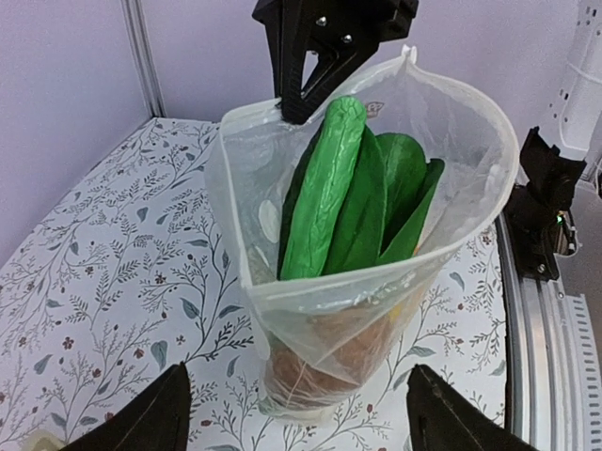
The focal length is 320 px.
estimated 3D distance, the spot at (x=555, y=152) to the spot at (x=38, y=97) (centimetres): 76
the spot at (x=180, y=210) behind the spot at (x=555, y=152) (depth) (centimetres): 15
the spot at (x=194, y=88) distance to camera (centimetres): 65
the spot at (x=202, y=157) behind the spot at (x=203, y=406) (depth) (centimetres): 28
the spot at (x=38, y=97) distance from viewpoint (centimetres): 39
sensor-to-spot at (x=91, y=60) distance (centimetres): 48
the spot at (x=202, y=157) to the spot at (x=91, y=60) dist (centimetres): 31
